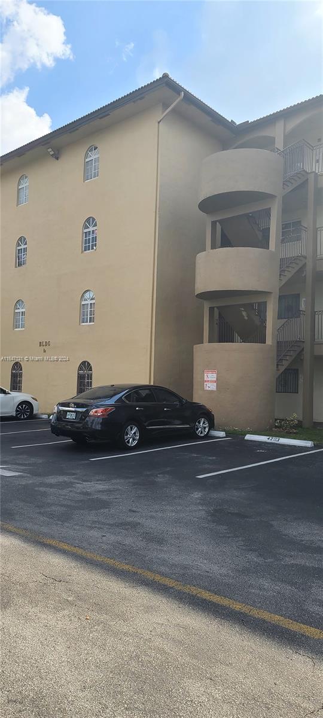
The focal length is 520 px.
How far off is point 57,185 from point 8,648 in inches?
842

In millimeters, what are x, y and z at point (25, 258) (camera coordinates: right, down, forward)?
(-6224, -4610, 23969)

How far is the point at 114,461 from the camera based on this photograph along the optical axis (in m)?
10.1

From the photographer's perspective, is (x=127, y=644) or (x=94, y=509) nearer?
(x=127, y=644)

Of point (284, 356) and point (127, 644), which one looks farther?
point (284, 356)

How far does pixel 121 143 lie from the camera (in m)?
19.3

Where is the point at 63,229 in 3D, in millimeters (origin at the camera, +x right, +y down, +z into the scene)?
(-4053, -5367, 21719)

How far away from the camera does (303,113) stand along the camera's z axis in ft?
60.7

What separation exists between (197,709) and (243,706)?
0.79 feet

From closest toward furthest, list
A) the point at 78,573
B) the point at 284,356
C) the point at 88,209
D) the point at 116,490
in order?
the point at 78,573
the point at 116,490
the point at 284,356
the point at 88,209

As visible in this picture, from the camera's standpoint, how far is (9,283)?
2459 cm

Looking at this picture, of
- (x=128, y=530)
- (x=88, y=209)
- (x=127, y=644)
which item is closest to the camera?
(x=127, y=644)

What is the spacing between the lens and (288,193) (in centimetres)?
1809

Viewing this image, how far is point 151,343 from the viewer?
57.6 ft

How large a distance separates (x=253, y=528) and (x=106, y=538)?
5.55ft

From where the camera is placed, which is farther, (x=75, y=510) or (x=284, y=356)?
(x=284, y=356)

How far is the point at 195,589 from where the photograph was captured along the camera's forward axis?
13.7 ft

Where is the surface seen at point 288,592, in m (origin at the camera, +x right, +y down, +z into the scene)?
(1.00, 1.85, 4.16)

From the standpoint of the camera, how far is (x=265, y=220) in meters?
19.2

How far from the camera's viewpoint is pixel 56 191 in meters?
22.3

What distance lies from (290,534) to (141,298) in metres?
13.0

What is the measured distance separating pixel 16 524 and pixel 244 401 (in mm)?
10602

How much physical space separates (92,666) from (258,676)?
0.94 meters
